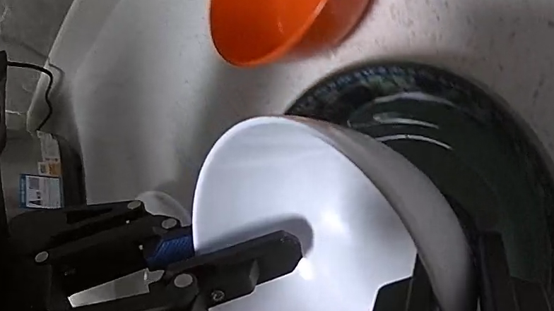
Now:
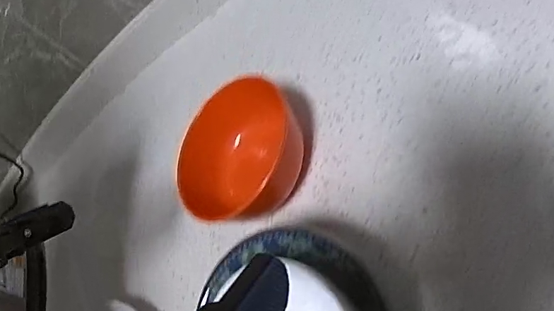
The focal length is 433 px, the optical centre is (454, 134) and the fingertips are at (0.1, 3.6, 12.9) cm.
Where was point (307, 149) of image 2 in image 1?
out of view
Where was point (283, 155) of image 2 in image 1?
out of view
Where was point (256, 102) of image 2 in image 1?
out of view
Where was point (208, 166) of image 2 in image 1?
[248, 1]
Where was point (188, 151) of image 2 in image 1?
out of view
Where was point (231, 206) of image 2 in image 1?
[276, 43]
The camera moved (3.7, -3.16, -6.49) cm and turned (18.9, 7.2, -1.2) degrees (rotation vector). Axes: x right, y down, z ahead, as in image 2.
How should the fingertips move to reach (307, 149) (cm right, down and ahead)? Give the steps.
Same point in image 1: out of view, so can't triangulate
Depth by eye ≈ 30.9 cm
Right of the camera ≈ -10.9 cm
Down from the camera ≈ 1.1 cm
Offset = (right, down, depth) - fingertips = (-10.9, 1.1, 30.9) - (0.1, 3.6, 12.9) = (-11.0, -2.5, 18.0) cm
Between the fingers? no
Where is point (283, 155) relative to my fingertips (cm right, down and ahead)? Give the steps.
Same point in image 1: out of view, so can't triangulate
Depth by eye ≈ 26.3 cm
Right of the camera ≈ -11.0 cm
Down from the camera ≈ 1.3 cm
Offset = (right, down, depth) - fingertips = (-11.0, 1.3, 26.3) - (0.1, 3.6, 12.9) = (-11.1, -2.3, 13.4) cm
Between the fingers? no
